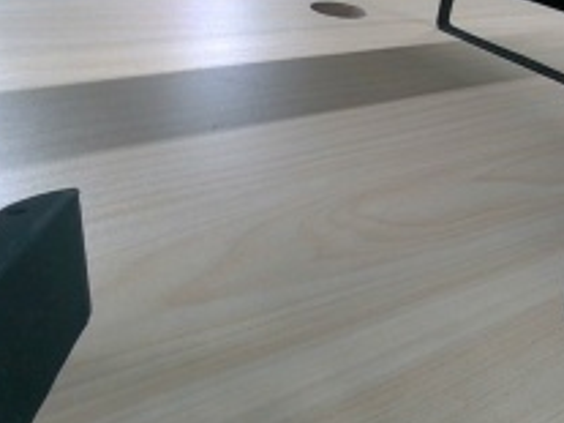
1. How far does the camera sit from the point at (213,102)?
Looks like 39cm.
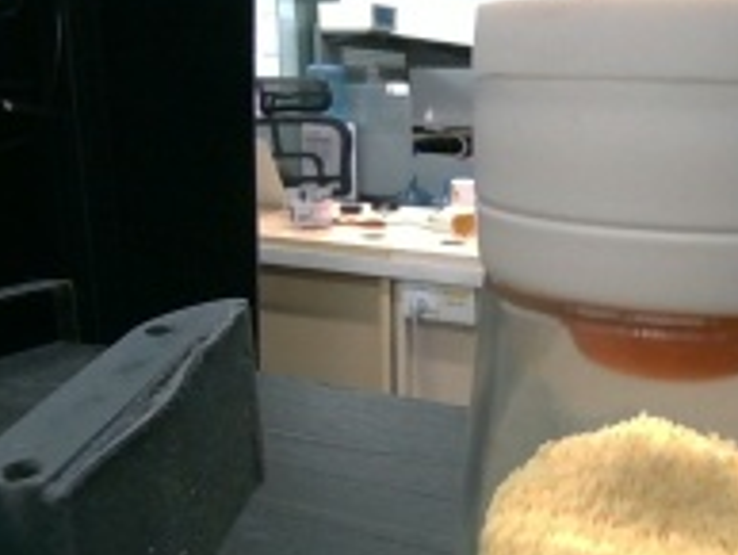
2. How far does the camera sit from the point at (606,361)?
Looks like 9cm.
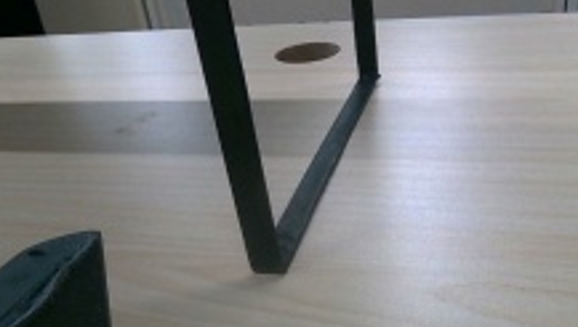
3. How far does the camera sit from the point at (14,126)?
Looks like 31cm.
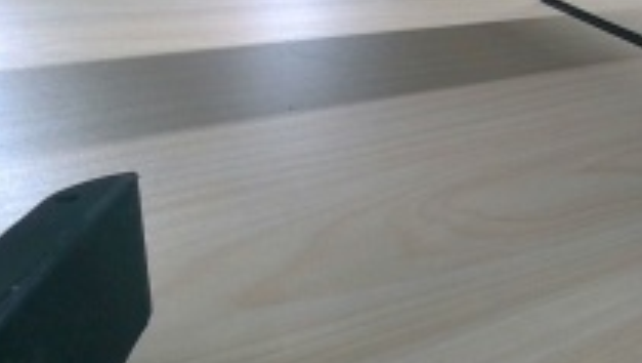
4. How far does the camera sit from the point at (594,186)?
Looks like 32cm.
